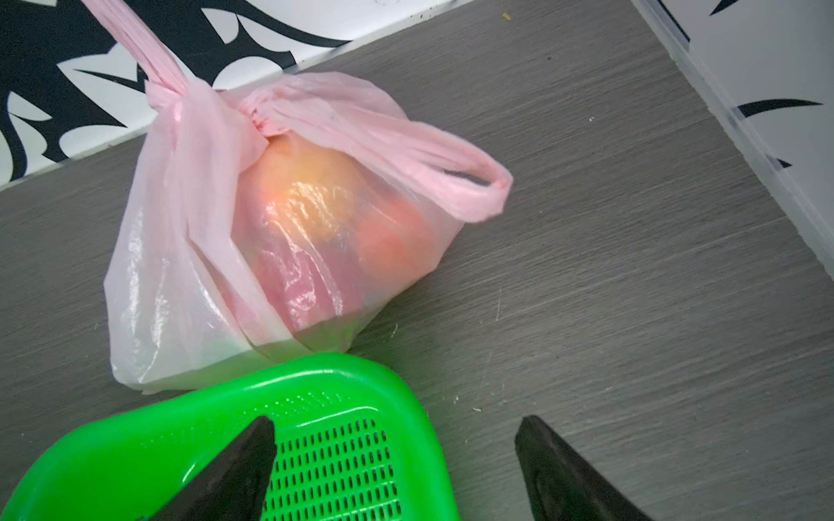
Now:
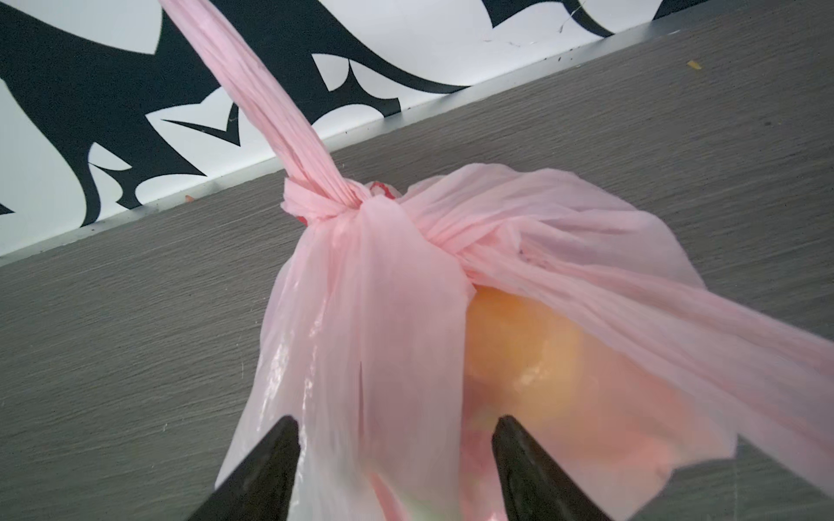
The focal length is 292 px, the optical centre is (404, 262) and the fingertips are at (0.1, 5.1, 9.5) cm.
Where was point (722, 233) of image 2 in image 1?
[510, 137]
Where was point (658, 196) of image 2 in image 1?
[473, 115]
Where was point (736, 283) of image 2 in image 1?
[516, 171]
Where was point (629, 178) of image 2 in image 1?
[455, 103]
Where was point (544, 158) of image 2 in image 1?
[397, 93]
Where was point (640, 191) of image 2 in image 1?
[461, 112]
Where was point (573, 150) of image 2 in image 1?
[418, 85]
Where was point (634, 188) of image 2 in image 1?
[457, 110]
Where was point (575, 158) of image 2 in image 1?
[418, 91]
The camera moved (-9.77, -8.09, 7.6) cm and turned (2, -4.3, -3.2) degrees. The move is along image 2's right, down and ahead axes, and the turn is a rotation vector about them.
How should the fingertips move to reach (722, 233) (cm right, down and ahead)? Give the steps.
Same point in image 1: (510, 137)
Lens distortion: small
With the camera's turn undone = (510, 137) rotated by (-2, 4.3, 3.2) degrees = (541, 152)
Shift in x = 541 − 722 = -181 px
Pixels from centre = 541 − 404 = 137 px
Depth = (focal length × move right − pixels from centre × move ahead) / shift = (292 × (-9.77) − 137 × 7.6) / (-181) = (-2852.84 − 1041.2) / (-181) = -3894.04 / (-181) = 21.5 cm
Right of the camera ≈ 23.5 cm
Down from the camera ≈ -2.0 cm
From the fingertips = (right, down, depth) − fingertips = (23.5, -2.0, 21.5) − (0.1, 5.1, 9.5) = (23.4, -7.1, 12.0) cm
Would the fingertips close on that exact spot? no
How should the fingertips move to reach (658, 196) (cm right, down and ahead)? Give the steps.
Same point in image 1: (473, 115)
Lens distortion: small
With the camera's turn undone = (473, 115) rotated by (-2, 4.3, 3.2) degrees = (503, 129)
Shift in x = 503 − 658 = -155 px
Pixels from centre = 503 − 404 = 99 px
Depth = (focal length × move right − pixels from centre × move ahead) / shift = (292 × (-9.77) − 99 × 7.6) / (-155) = (-2852.84 − 752.4) / (-155) = -3605.24 / (-155) = 23.3 cm
Right of the camera ≈ 20.4 cm
Down from the camera ≈ -4.9 cm
From the fingertips = (right, down, depth) − fingertips = (20.4, -4.9, 23.3) − (0.1, 5.1, 9.5) = (20.3, -10.0, 13.8) cm
Would the fingertips close on that exact spot? no
